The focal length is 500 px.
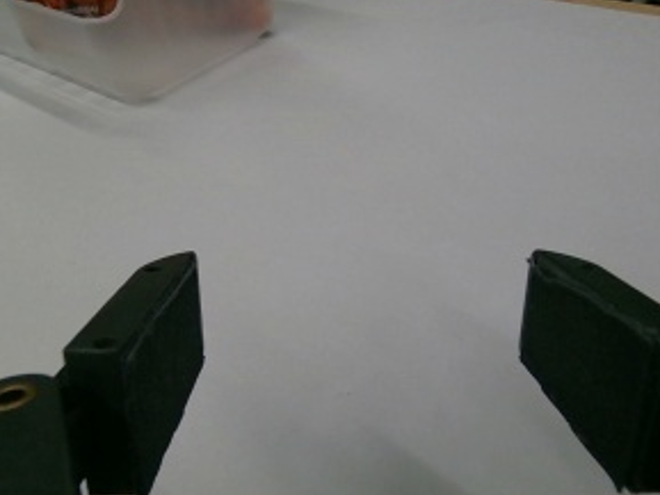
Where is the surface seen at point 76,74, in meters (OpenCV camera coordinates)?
(-0.158, -0.108, 0.304)

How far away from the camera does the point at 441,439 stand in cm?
13.6

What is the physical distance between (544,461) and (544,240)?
84mm

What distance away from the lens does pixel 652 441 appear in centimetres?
6.9

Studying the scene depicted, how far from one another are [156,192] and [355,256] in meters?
0.10

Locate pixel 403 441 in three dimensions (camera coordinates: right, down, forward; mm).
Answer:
(20, 53, 136)

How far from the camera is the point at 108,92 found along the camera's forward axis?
0.29 meters

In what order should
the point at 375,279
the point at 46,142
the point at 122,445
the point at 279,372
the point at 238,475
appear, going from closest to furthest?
1. the point at 122,445
2. the point at 238,475
3. the point at 279,372
4. the point at 375,279
5. the point at 46,142

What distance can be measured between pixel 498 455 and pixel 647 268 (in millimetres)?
91

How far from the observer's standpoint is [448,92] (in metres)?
0.27

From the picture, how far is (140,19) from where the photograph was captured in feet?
0.83

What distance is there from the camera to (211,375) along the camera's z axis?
0.508 ft

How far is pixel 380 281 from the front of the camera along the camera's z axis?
0.18 meters

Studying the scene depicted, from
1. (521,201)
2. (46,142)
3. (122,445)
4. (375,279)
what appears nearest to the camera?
(122,445)

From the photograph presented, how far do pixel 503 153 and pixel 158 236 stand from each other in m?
0.16

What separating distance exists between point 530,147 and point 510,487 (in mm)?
155

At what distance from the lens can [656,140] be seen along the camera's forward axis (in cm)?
22.6

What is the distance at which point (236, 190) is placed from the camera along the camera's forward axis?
8.70 inches

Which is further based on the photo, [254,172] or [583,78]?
[583,78]

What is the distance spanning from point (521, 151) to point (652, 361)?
0.17m

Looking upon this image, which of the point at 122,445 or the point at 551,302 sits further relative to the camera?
the point at 551,302

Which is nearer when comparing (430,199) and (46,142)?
(430,199)

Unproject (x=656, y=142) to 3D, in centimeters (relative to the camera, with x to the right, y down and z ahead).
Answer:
(14.6, -4.7, 22.4)
